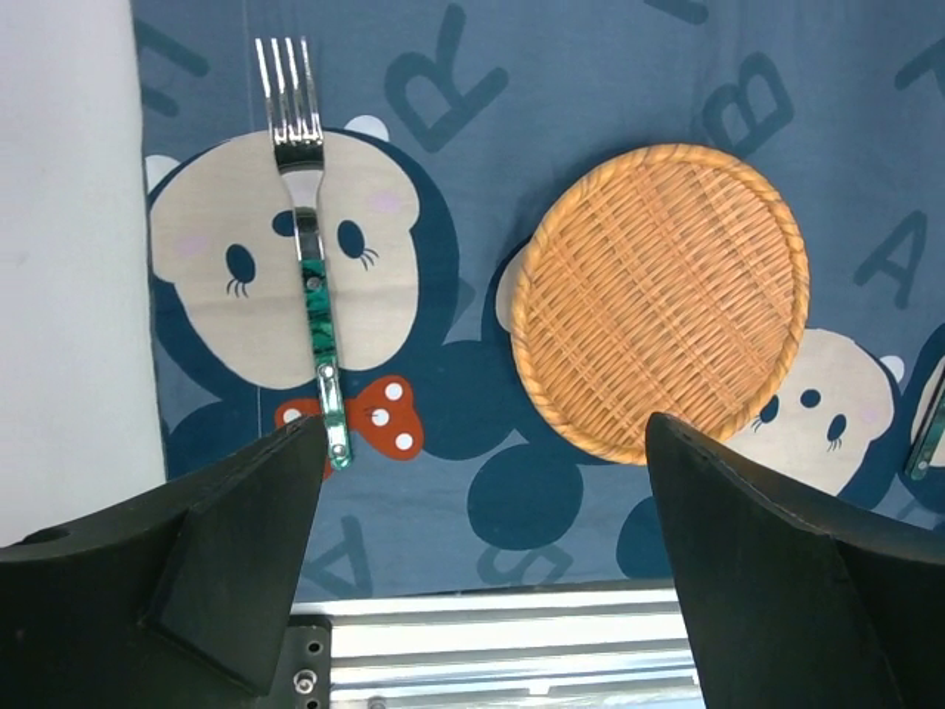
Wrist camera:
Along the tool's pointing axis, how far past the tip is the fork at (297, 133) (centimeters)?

roughly 18.0 cm

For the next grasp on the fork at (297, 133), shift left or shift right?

left

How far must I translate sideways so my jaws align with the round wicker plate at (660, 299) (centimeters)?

10.2 cm to the right

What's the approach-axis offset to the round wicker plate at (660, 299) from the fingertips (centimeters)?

roughly 15.8 cm

